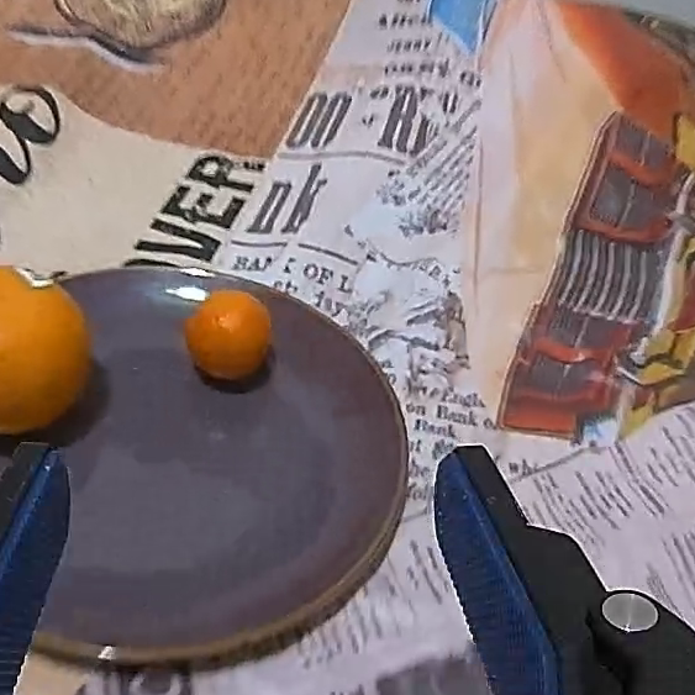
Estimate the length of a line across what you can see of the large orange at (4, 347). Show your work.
True size ≈ 6.4 cm
Edges: (4, 267), (4, 435)
Size in pixels = 435 − 267 = 168 px
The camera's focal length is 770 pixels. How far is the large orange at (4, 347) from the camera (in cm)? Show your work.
Distance = focal length × true size / size in pixels = 770 × 6.4 / 168 = 29.3 cm
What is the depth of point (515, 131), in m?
0.422
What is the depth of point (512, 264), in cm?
36.2
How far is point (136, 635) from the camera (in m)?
0.218
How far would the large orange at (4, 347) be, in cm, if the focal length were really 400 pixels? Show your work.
Distance = focal length × true size / size in pixels = 400 × 6.4 / 168 = 15.2 cm
